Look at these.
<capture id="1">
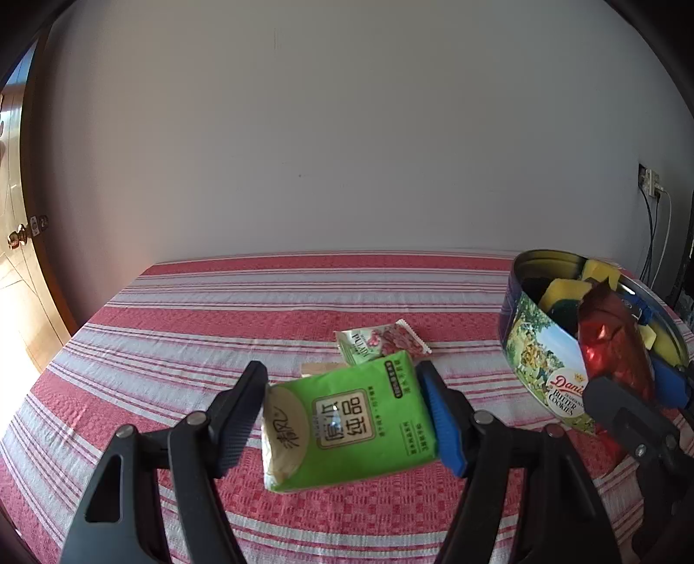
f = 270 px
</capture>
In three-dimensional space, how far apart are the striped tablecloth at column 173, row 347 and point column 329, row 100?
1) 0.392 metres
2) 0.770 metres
1
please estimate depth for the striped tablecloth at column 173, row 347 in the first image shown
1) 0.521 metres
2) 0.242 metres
2
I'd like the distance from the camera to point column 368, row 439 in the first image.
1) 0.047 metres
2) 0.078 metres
2
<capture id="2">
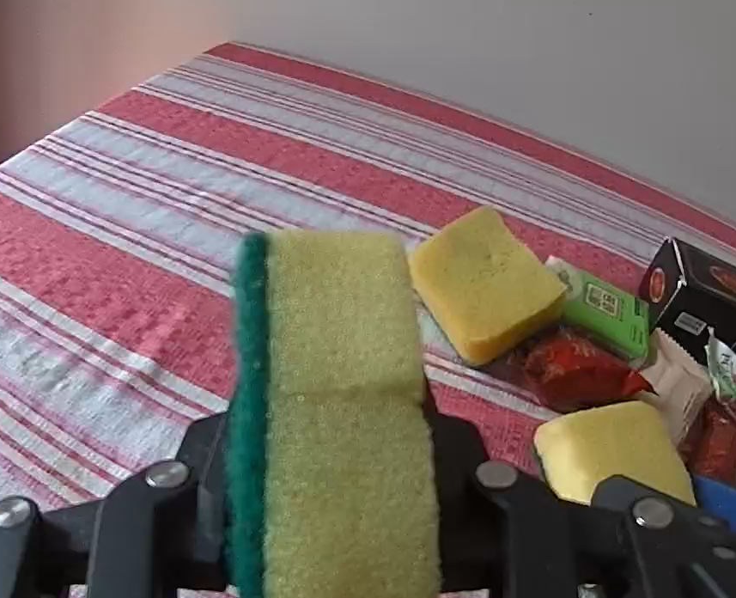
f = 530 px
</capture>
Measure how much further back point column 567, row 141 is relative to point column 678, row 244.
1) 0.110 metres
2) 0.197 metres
2
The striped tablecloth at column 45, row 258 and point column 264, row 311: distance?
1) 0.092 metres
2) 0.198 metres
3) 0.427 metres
2
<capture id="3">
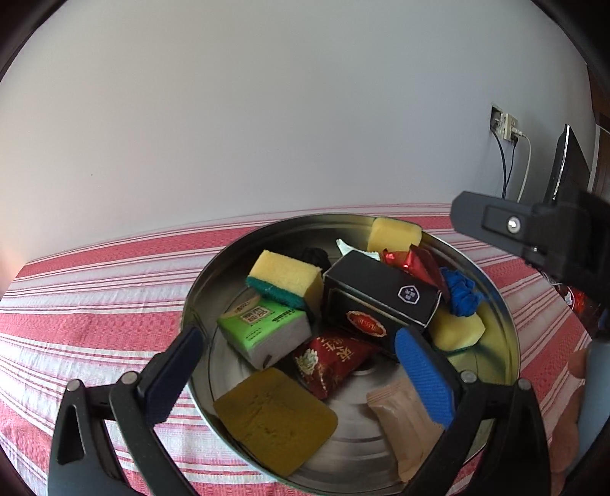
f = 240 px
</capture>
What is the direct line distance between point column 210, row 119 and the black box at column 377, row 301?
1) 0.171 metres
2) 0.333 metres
2
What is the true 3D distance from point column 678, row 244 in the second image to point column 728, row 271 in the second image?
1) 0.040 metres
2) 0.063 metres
1
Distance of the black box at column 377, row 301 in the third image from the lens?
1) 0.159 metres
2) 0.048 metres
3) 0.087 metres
1
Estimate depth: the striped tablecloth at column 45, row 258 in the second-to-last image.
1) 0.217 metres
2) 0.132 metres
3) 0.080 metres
1
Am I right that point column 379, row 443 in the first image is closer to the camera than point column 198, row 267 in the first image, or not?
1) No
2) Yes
2
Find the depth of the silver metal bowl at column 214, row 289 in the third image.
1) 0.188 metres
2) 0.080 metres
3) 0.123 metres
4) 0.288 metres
1
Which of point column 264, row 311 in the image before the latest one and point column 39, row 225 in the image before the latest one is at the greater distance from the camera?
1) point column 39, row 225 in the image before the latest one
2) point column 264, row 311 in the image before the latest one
1
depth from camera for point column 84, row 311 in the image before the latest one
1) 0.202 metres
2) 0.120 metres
1
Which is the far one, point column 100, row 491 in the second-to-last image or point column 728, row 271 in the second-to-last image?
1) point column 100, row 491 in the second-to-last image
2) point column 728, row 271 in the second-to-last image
2
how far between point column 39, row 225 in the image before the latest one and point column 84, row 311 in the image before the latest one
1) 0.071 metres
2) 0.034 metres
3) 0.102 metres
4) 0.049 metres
1
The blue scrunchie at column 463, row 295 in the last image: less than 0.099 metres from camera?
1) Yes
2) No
2
